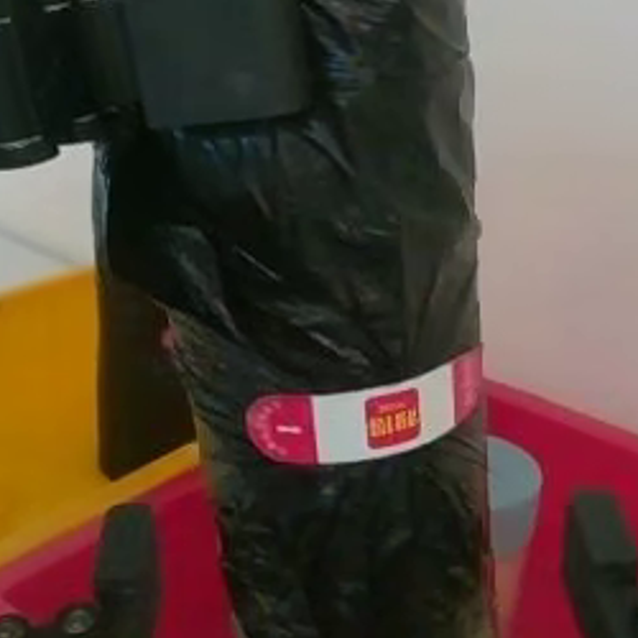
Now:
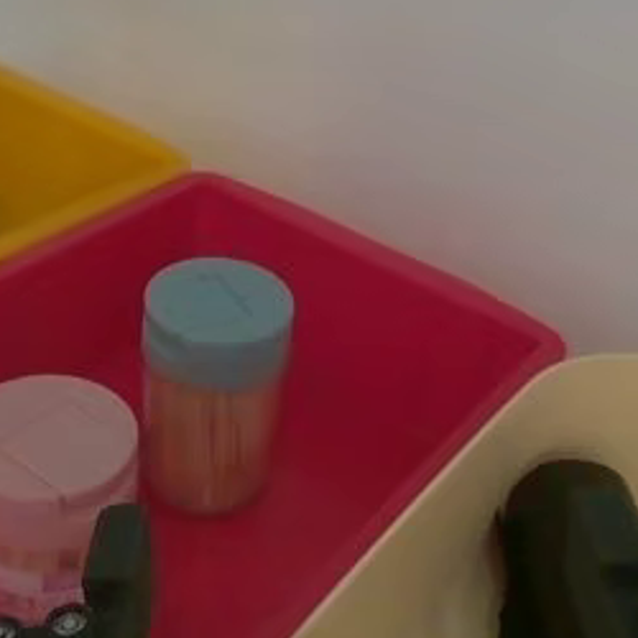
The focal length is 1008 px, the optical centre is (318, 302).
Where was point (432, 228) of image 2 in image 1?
[630, 407]
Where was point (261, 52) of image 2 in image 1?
hidden
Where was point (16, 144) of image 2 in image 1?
hidden
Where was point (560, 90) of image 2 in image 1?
out of view
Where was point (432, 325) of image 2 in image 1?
out of view
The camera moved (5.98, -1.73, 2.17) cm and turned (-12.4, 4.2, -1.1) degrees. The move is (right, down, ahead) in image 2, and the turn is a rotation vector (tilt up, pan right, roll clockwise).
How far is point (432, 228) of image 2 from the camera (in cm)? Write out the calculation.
Same point in image 1: (630, 407)
Lens distortion: small
With the camera's turn undone = (630, 407) rotated by (12.4, -4.2, 1.1) degrees = (551, 193)
Disparity in x = 551 − 432 = 119 px
Pixels from centre = 551 − 318 = 233 px
Depth = (focal length × move right − pixels from centre × move ahead) / disparity = (1008 × 5.98 − 233 × 2.17) / 119 = (6027.84 − 505.61) / 119 = 5522.23 / 119 = 46.4 cm
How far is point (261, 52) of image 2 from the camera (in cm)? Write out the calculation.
Same point in image 1: hidden, so can't triangulate
Estimated depth ≈ 47.4 cm
